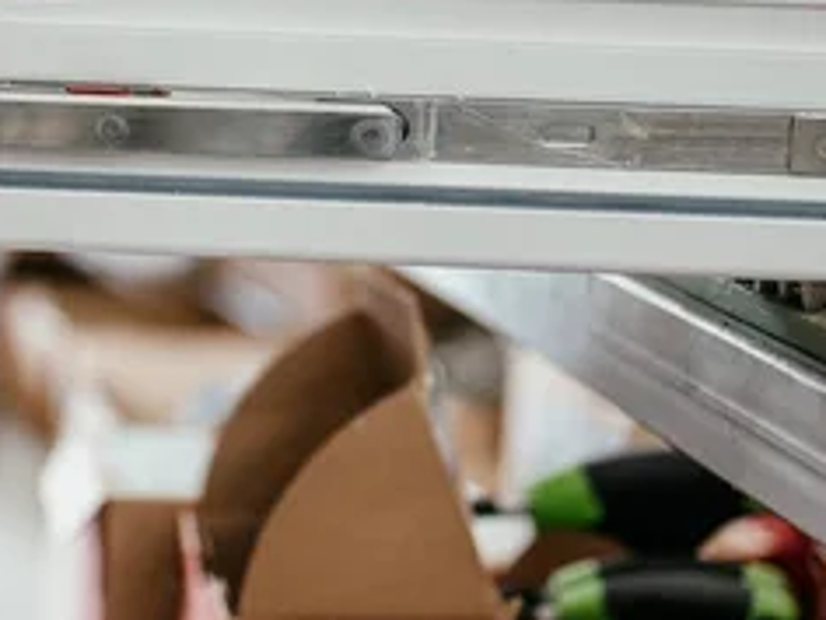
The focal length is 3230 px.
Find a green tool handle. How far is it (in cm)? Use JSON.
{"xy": [677, 614], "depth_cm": 148.3}
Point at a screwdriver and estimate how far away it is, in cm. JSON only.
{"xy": [631, 502], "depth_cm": 163.9}
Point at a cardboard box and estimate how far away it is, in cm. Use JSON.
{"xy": [334, 590], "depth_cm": 146.5}
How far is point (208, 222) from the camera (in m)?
1.296
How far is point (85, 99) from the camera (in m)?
1.283
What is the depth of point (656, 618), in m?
1.493
